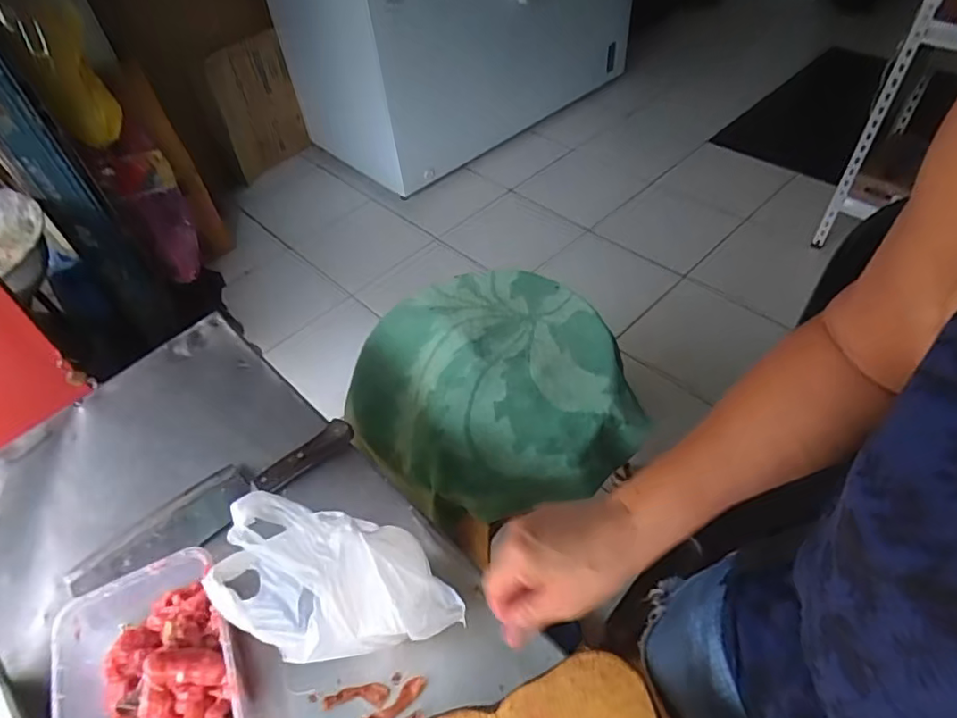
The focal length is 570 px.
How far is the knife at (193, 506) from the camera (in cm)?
72.0
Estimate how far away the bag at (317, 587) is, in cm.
50.8
